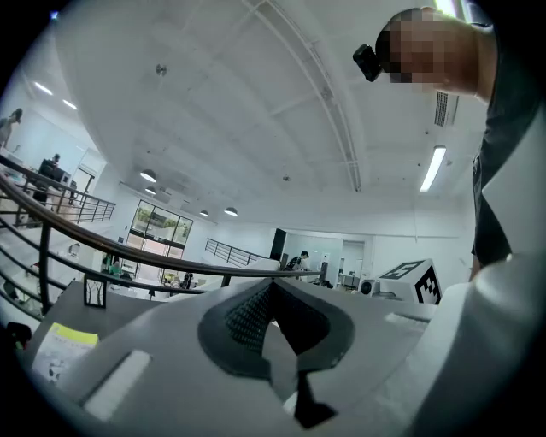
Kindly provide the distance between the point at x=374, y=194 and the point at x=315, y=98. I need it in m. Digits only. 2.85
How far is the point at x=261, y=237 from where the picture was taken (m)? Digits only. 5.54
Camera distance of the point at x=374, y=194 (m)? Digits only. 2.98
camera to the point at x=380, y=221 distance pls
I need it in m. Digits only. 2.76
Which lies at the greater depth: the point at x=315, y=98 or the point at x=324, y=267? point at x=324, y=267
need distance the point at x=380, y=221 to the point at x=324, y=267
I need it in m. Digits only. 1.92
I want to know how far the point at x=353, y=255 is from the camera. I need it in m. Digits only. 5.25
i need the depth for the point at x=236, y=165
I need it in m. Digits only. 3.96
